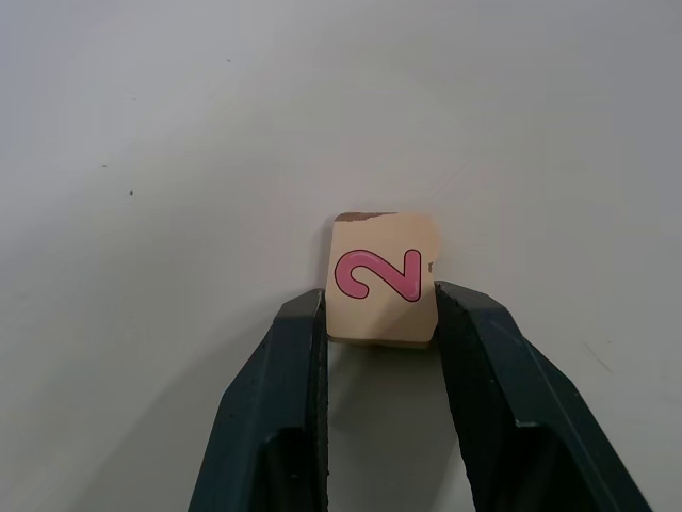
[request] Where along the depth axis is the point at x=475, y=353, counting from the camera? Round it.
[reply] about 7 cm
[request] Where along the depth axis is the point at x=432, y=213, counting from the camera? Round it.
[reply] about 12 cm
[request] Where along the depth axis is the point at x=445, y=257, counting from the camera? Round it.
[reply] about 11 cm
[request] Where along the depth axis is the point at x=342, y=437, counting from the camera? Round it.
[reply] about 9 cm
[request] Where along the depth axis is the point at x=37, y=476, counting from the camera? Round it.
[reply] about 9 cm
